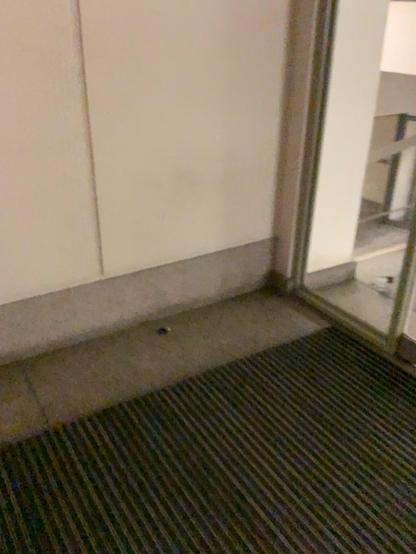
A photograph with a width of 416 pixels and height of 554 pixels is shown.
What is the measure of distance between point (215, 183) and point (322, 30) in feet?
2.62

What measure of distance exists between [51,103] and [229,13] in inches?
32.7

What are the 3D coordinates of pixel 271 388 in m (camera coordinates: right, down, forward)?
(0.26, 0.45, 2.13)

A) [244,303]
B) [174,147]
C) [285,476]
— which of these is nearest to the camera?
[285,476]

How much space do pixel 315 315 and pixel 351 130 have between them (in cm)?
94

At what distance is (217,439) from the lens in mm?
1864

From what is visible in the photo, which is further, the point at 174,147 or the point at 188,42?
the point at 174,147

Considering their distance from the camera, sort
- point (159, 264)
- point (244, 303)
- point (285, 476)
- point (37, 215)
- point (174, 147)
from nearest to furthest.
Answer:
point (285, 476)
point (37, 215)
point (174, 147)
point (159, 264)
point (244, 303)

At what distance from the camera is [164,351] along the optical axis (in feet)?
7.66

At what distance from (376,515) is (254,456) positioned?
0.42m

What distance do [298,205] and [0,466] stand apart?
178 cm

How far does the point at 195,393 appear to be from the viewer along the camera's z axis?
6.85 feet

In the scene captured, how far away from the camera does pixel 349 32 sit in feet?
7.81

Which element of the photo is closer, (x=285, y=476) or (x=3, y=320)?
(x=285, y=476)

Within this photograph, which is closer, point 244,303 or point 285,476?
point 285,476

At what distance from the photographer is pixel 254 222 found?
8.77ft

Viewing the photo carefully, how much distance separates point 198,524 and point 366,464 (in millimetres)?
619

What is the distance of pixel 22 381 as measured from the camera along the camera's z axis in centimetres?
213

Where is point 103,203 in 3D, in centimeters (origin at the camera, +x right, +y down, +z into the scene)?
(-44, -31, 218)

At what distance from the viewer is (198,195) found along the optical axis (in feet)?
7.98

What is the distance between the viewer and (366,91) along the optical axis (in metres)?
2.56

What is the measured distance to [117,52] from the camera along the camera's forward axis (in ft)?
6.43

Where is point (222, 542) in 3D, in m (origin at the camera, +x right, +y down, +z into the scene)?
(0.04, 0.76, 1.50)
